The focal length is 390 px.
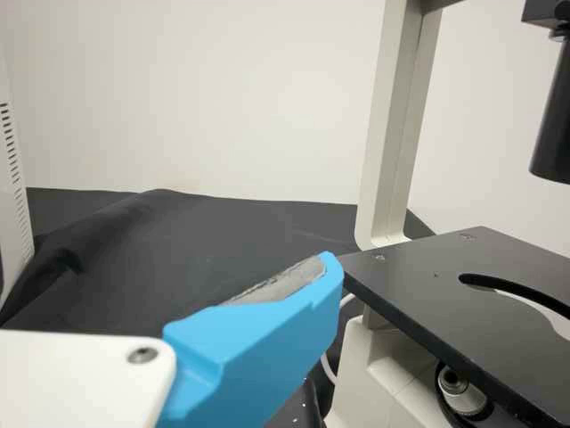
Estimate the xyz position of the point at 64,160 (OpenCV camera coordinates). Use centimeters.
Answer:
(-60.1, -14.2, 106.7)

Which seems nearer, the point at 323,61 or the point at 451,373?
the point at 451,373

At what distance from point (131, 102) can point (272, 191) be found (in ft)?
1.398

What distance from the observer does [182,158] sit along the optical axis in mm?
1041

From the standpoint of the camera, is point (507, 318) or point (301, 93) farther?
point (301, 93)

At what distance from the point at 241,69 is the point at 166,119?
23.8 cm

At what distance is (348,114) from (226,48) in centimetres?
33.6

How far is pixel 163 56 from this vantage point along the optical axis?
958mm

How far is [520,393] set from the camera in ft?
0.624

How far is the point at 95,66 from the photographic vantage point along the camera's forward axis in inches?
38.51

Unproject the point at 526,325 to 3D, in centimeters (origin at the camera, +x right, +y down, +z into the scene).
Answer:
(15.7, 7.3, 25.6)

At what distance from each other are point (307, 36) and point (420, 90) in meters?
0.637

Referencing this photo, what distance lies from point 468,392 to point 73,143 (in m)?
1.091

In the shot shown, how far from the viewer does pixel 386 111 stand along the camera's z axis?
0.353 meters

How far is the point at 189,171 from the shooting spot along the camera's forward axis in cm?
105.2

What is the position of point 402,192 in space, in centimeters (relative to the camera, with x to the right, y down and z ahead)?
(11.6, -2.1, 38.7)

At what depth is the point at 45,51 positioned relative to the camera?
97.6 cm

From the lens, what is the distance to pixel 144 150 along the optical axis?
3.416 ft

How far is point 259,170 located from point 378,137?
2.262 ft

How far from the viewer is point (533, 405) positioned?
0.183 meters

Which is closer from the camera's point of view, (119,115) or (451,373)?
(451,373)
